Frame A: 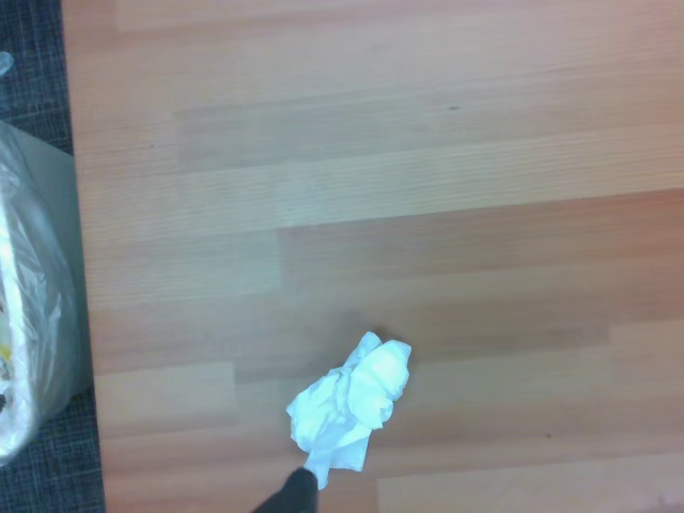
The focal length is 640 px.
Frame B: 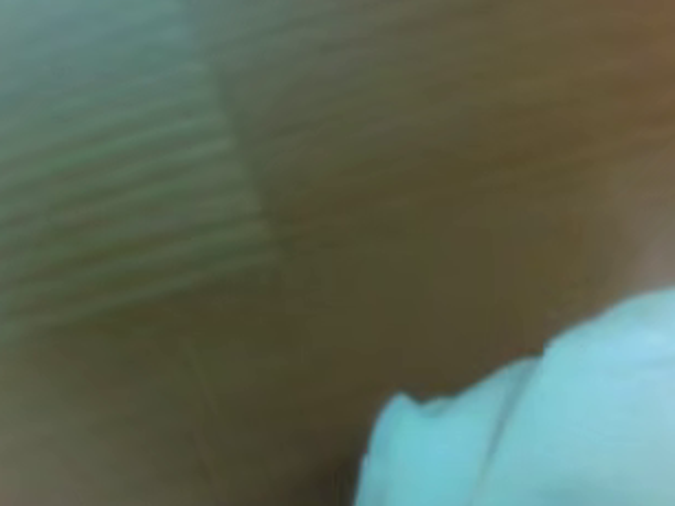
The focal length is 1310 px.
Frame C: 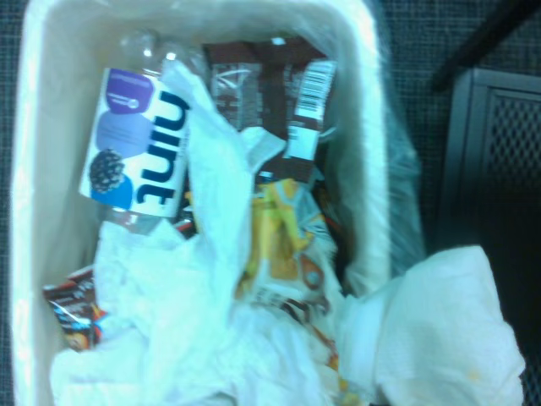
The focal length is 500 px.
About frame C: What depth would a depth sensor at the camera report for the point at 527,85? ~54.6 cm
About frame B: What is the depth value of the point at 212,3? ~12.6 cm
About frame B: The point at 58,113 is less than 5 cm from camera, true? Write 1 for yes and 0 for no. 0
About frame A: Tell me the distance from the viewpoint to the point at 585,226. ~39.1 cm
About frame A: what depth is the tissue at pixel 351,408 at ~36.3 cm
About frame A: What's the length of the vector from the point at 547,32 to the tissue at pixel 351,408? ~25.3 cm
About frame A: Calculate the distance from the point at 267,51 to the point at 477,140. ~13.8 cm
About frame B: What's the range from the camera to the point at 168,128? ~13.2 cm
